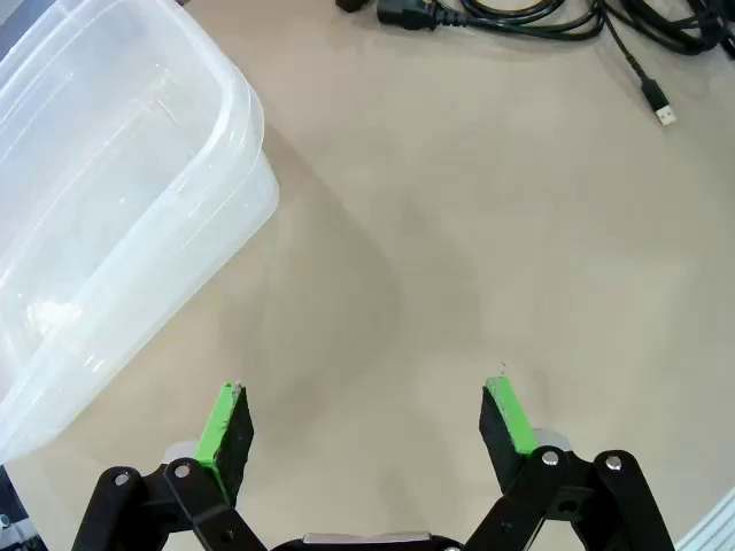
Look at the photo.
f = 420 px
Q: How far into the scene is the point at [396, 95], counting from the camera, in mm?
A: 259
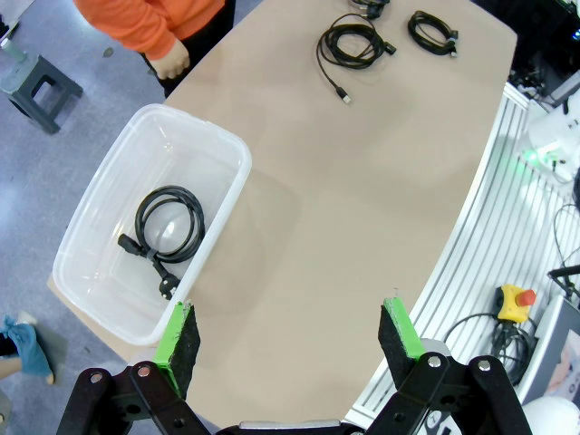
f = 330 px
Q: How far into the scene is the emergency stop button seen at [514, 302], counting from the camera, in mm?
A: 614
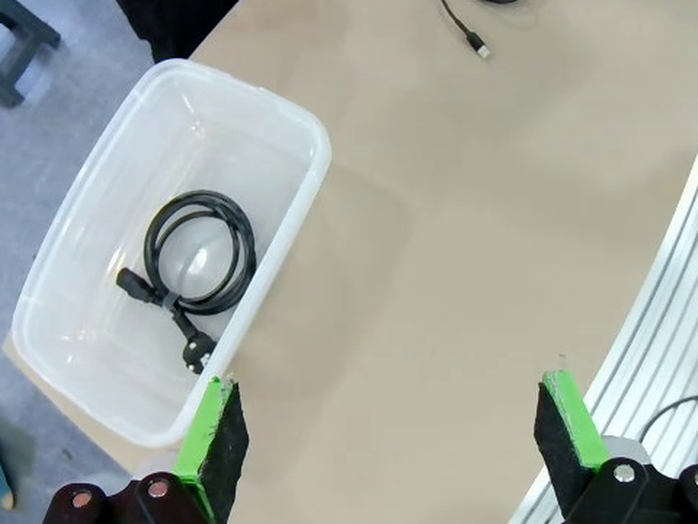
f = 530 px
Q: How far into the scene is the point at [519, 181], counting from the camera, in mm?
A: 556
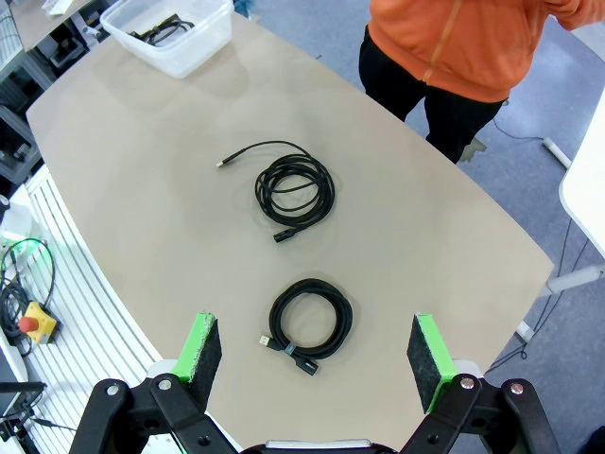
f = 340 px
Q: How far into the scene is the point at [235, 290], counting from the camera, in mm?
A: 534
